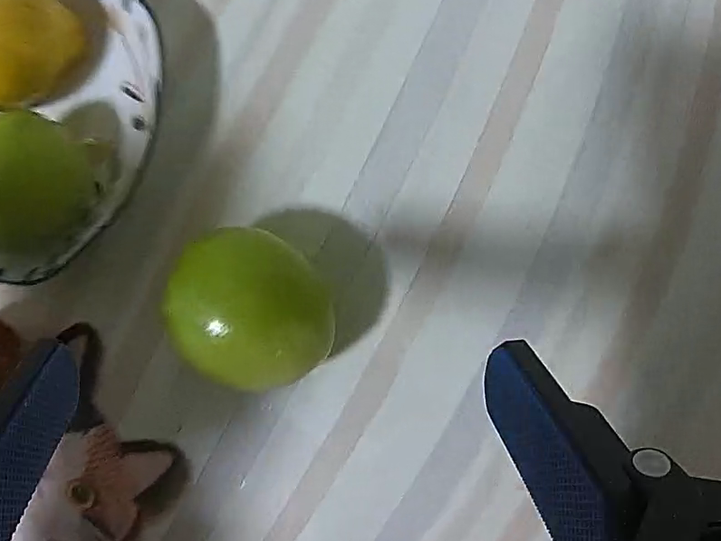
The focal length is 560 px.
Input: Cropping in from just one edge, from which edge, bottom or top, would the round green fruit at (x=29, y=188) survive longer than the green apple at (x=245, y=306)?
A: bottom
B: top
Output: A: bottom
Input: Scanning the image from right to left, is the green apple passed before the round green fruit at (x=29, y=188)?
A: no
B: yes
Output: B: yes
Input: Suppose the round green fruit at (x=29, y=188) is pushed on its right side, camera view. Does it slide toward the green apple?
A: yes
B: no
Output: B: no
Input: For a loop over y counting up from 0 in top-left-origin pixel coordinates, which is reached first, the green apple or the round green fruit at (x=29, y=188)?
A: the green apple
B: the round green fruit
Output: B: the round green fruit
